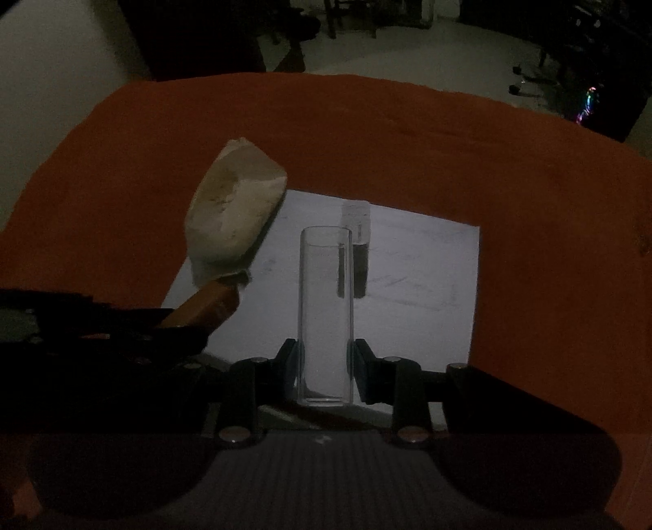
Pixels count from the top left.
**Question:** Do you have the white sheet in sight? (yes/no)
**Answer:** yes

**Question:** Can you measure the table near column 550, row 204 to the spot at pixel column 173, row 205 in cm? No need to be exact. Answer 'none' if you can't see it.
**Answer:** 63 centimeters

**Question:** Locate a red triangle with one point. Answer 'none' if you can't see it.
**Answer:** none

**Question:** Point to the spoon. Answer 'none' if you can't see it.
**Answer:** none

**Question:** The spot at pixel column 584, row 196 — depth in cm? No need to be exact.
**Answer:** 38 centimeters

